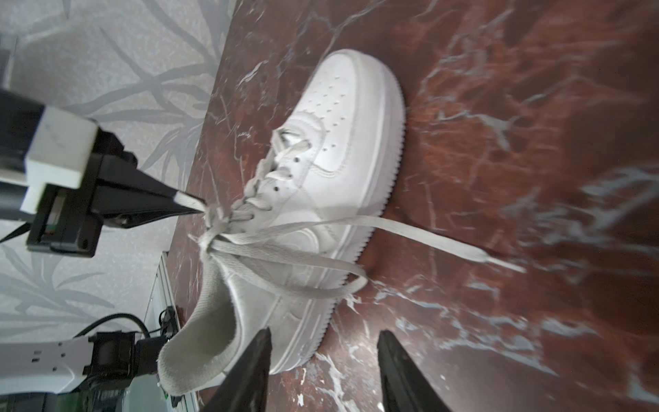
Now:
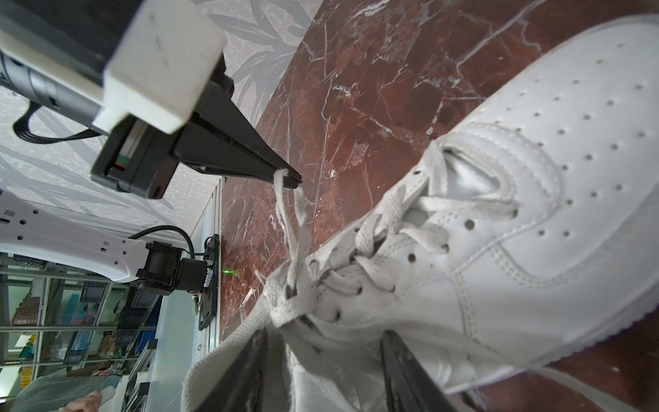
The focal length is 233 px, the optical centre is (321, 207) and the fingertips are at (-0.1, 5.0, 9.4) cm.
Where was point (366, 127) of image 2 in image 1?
[265, 151]
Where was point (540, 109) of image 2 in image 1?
[311, 98]
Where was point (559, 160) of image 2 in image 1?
[319, 116]
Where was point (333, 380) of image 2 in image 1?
[250, 270]
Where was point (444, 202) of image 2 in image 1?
[281, 153]
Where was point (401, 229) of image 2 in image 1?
[265, 175]
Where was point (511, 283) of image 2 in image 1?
[325, 179]
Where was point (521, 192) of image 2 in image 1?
[308, 134]
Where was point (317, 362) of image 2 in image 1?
[238, 264]
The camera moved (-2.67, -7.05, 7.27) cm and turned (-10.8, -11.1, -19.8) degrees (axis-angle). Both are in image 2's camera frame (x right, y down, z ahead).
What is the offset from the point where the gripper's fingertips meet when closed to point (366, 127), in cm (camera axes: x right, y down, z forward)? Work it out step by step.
Same point in image 1: (265, 151)
Lens distortion: small
Without the rotation = (265, 151) rotated by (10.8, 11.1, 19.8) degrees = (339, 95)
Shift in y = 95 - 127 = -32 px
Pixels from centre = 95 - 207 = -112 px
Depth = (focal length · move down - pixels from centre · move ahead) / shift = (233 · (-7.05) - (-112) · 7.27) / (-32) = (-1642.65 - (-814.24)) / (-32) = -828.41 / (-32) = 25.9 cm
Right of the camera ≈ 5.1 cm
Down from the camera ≈ -8.3 cm
From the fingertips = (right, down, depth) - fingertips = (5.1, -8.3, 25.9) - (-0.1, 5.0, 9.4) = (5.2, -13.3, 16.5) cm
Would closing now pinch that exact spot? no
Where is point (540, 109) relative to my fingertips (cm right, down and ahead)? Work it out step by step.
Same point in image 1: (311, 98)
Lens distortion: small
Without the rotation = (311, 98) rotated by (10.8, 11.1, 19.8) degrees = (409, 47)
Shift in x = 409 - 540 = -131 px
Pixels from centre = 409 - 321 = 88 px
Depth = (focal length · move right - pixels from centre · move ahead) / shift = (233 · (-2.67) - 88 · 7.27) / (-131) = (-622.11 - 639.76) / (-131) = -1261.87 / (-131) = 9.6 cm
Right of the camera ≈ 9.1 cm
Down from the camera ≈ -3.8 cm
From the fingertips = (right, down, depth) - fingertips = (9.1, -3.8, 9.6) - (-0.1, 5.0, 9.4) = (9.2, -8.8, 0.2) cm
Would closing now pinch that exact spot? no
